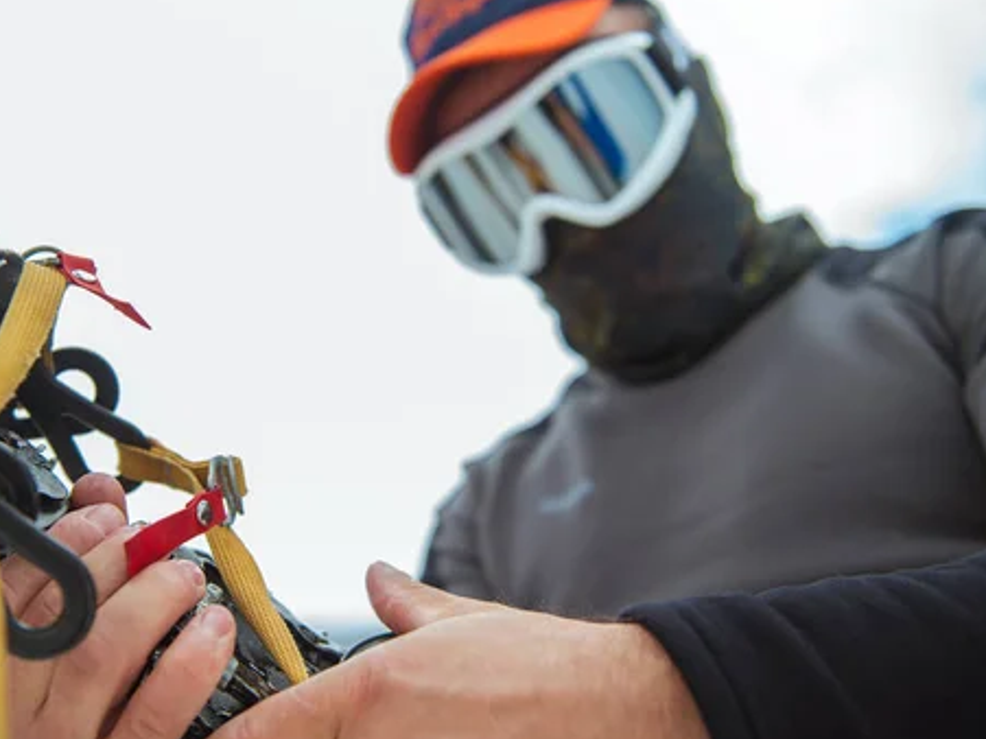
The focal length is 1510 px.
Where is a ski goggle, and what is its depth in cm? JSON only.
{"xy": [560, 151], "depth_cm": 89.8}
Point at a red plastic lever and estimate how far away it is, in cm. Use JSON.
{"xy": [175, 530], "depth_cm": 47.6}
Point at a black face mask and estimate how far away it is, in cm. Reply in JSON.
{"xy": [674, 263], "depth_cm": 87.7}
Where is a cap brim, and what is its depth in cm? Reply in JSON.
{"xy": [482, 53], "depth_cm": 88.3}
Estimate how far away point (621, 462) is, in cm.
88.8
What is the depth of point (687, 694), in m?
0.487
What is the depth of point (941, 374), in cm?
76.8
